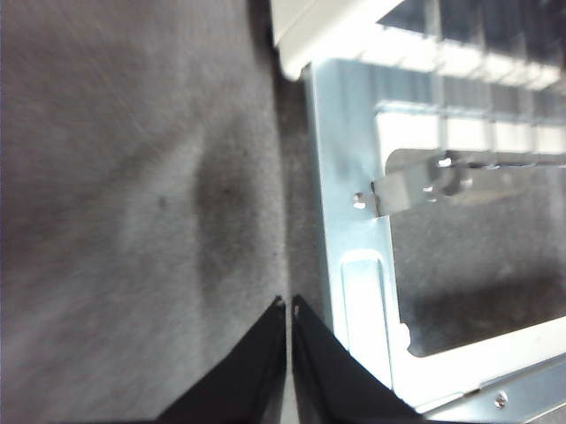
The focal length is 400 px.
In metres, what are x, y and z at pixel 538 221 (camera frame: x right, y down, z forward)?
(0.166, 0.006, 0.270)

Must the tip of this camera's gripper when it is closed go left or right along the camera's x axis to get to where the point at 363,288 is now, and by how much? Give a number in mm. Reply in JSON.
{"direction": "right", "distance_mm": 29}

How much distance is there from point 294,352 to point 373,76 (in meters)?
0.120

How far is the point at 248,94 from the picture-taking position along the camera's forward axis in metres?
0.184

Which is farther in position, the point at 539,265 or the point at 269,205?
the point at 539,265

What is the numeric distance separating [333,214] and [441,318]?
11.3 centimetres

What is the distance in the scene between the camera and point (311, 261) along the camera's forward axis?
0.190 m

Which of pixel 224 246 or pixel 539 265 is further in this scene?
pixel 539 265

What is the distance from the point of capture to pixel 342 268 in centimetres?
15.1

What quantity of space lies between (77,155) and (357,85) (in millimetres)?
112

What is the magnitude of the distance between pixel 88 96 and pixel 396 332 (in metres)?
0.151

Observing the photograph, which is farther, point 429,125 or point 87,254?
point 429,125

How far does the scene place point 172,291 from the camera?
6.30 inches

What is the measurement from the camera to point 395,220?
0.216m

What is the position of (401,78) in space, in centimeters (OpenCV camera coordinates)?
(4.9, -5.9, 17.7)

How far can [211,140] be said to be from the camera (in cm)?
17.4

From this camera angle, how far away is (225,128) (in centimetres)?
17.8

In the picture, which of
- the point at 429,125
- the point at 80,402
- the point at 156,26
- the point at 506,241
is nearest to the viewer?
the point at 80,402

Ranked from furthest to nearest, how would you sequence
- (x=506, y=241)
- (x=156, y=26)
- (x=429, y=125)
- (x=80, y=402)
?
1. (x=506, y=241)
2. (x=429, y=125)
3. (x=156, y=26)
4. (x=80, y=402)

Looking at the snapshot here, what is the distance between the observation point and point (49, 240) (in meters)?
0.143

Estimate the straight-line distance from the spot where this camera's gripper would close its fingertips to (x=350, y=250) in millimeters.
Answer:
34

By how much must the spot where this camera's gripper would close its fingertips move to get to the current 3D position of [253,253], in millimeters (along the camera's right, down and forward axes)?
(-16, -9, 44)

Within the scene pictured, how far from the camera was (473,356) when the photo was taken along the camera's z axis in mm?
179

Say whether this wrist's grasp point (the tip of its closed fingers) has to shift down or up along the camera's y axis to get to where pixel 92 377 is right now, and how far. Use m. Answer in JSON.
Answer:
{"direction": "down", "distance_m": 0.032}

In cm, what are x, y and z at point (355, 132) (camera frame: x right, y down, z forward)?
(2.7, -3.2, 16.1)

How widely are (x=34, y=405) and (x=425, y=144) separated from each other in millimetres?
187

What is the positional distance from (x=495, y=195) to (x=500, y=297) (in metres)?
0.063
